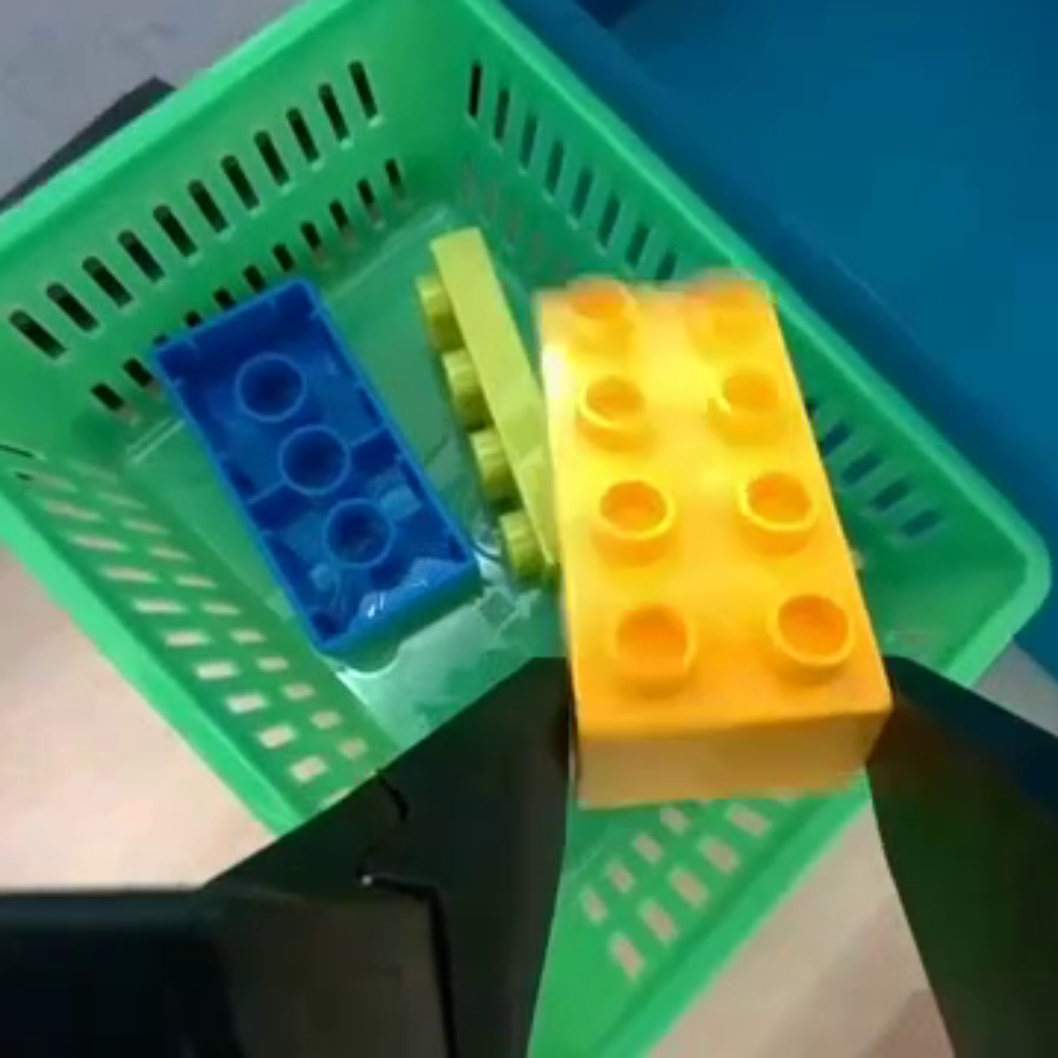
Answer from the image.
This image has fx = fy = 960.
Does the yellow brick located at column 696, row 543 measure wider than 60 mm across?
No
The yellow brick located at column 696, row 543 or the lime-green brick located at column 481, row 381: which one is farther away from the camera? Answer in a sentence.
Checking the yellow brick located at column 696, row 543 against the lime-green brick located at column 481, row 381, the farther from the camera turns out to be the lime-green brick.
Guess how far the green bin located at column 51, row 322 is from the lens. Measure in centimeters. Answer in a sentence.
The green bin located at column 51, row 322 sits 15.7 cm from the camera.
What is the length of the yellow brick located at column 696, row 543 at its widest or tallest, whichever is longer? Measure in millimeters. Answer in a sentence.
The length of the yellow brick located at column 696, row 543 is about 63 mm.
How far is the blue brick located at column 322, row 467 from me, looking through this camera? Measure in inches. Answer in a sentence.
From where the picture was taken, the blue brick located at column 322, row 467 is about 6.9 in away.
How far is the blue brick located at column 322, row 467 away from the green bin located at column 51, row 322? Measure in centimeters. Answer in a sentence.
From the blue brick located at column 322, row 467 to the green bin located at column 51, row 322 it is 4.9 cm.
